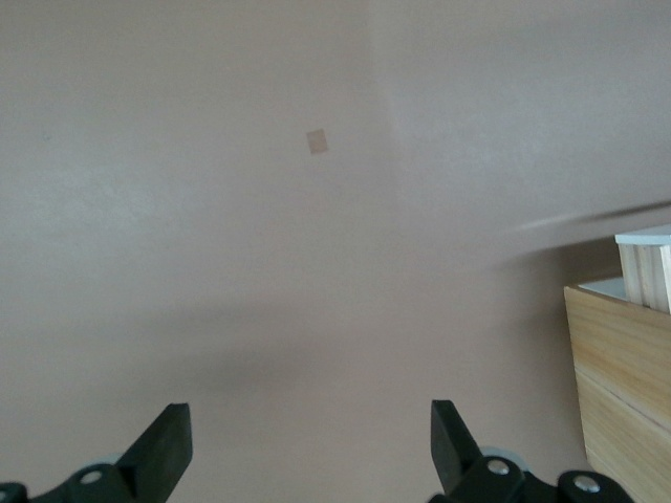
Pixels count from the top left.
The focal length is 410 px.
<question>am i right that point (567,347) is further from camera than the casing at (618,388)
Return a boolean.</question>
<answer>True</answer>
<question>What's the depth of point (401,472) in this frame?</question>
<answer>57.9 centimeters.</answer>
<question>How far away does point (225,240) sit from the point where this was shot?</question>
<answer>55.7 centimeters.</answer>
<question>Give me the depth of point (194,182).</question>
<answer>55.0 centimeters.</answer>
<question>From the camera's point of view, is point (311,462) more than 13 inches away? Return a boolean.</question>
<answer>True</answer>
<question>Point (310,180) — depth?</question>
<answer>54.3 centimeters.</answer>
